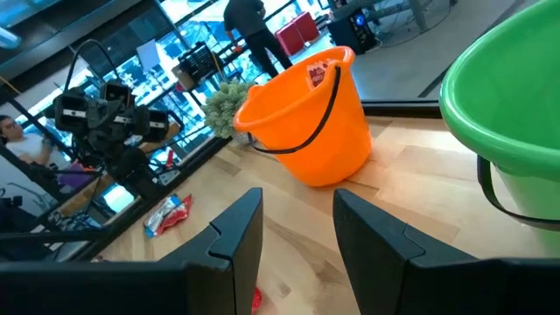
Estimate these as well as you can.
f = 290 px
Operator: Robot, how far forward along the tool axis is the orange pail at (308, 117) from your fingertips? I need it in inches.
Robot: Depth-wise, along the approach, the orange pail at (308, 117) lies in front of the fingers by 7.7 in.
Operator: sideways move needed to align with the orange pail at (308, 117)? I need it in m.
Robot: Measured left/right from the fingertips, the orange pail at (308, 117) sits 0.020 m to the right.
